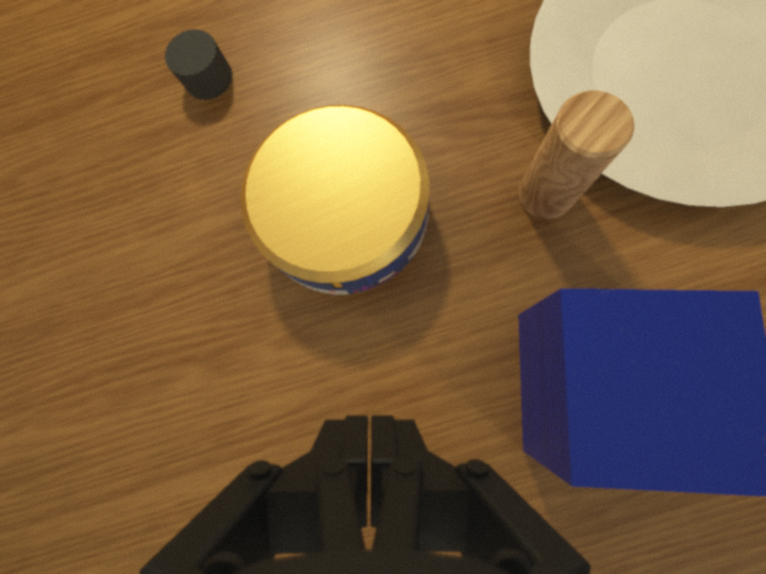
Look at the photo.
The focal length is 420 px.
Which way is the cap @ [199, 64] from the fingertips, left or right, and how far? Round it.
3 inches to the left
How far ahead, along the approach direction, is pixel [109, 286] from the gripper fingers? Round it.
~5 inches
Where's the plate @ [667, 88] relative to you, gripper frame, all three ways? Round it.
6 inches to the right; 5 inches up; 5 inches forward
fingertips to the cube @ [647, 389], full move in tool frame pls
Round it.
3 inches to the right; 0 inches up; 1 inch forward
